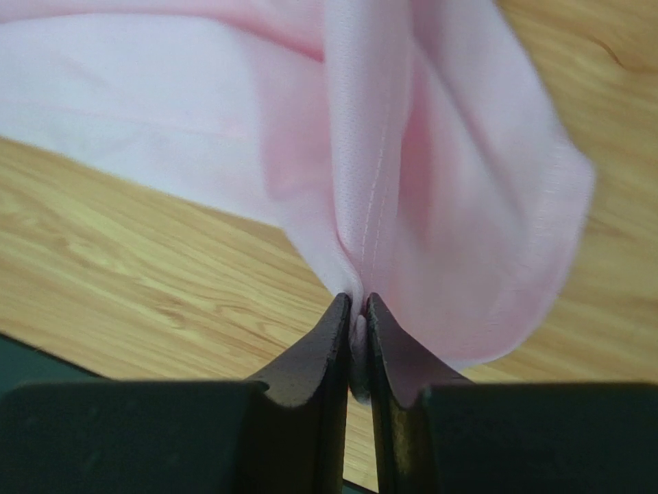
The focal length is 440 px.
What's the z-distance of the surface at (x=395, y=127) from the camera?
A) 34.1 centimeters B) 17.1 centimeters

B) 17.1 centimeters

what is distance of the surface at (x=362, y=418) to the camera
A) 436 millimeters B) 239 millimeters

B) 239 millimeters

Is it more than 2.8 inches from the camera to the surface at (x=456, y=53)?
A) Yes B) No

A) Yes

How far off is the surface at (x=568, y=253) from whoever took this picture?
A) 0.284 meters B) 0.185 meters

B) 0.185 meters

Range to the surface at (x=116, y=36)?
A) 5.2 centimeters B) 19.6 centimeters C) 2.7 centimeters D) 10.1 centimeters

B) 19.6 centimeters

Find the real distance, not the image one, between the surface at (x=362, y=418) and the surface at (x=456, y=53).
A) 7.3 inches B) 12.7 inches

A) 7.3 inches

